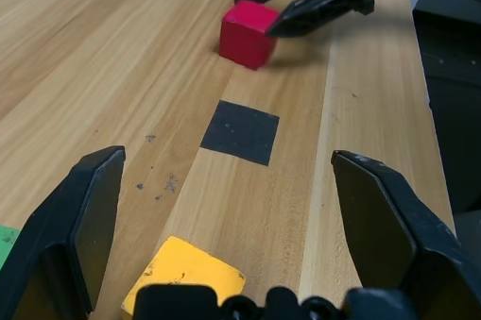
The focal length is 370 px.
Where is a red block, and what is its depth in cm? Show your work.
Position in the image: (245, 43)
Edge pixels: (236, 61), (260, 4)
Apparent size = sqrt((260 - 236)^2 + (61 - 4)^2) = 62 px
Physical size: about 5.4 cm
Distance = focal length * physical size / apparent size = 370 * 5.4 / 62 = 32.2 cm
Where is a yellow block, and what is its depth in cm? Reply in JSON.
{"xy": [180, 262], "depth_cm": 15.9}
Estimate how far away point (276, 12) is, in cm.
32.2
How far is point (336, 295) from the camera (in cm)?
19.3
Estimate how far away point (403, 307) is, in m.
0.06
